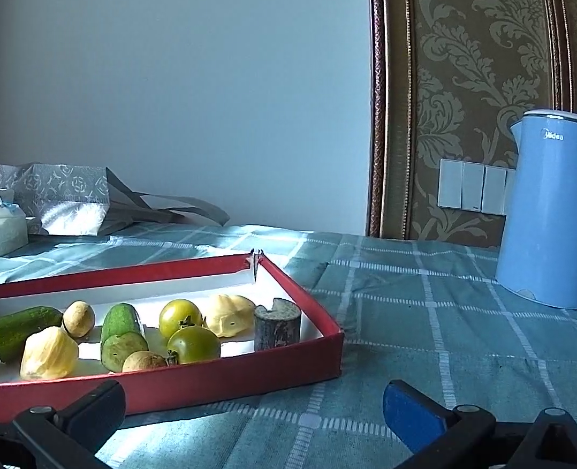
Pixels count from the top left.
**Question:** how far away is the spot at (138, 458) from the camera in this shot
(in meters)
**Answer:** 0.173 meters

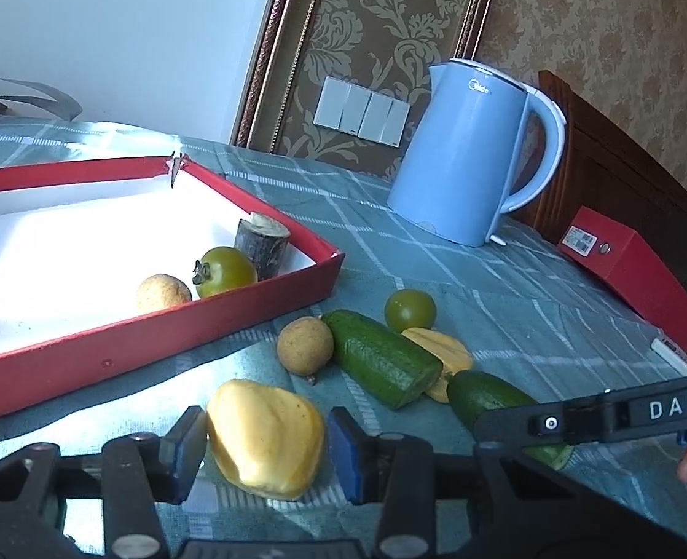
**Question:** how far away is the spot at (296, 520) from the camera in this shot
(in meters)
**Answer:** 0.148 meters

